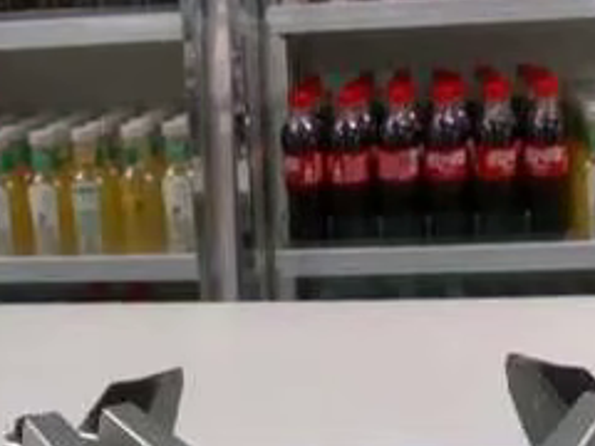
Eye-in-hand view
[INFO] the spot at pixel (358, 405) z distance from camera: 53.7 cm
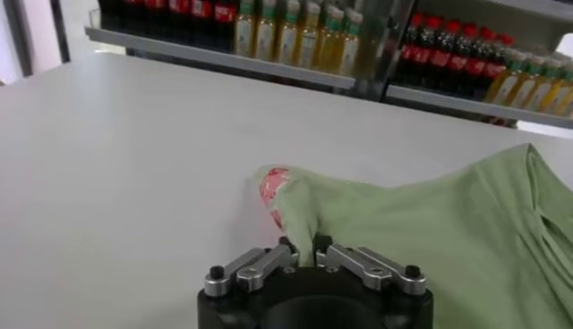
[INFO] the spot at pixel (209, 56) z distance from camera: 96.9 cm
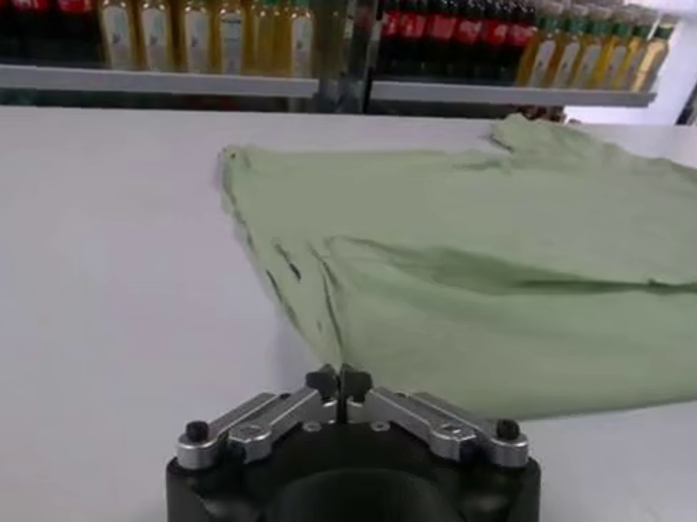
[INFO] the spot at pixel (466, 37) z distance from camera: 114.7 cm
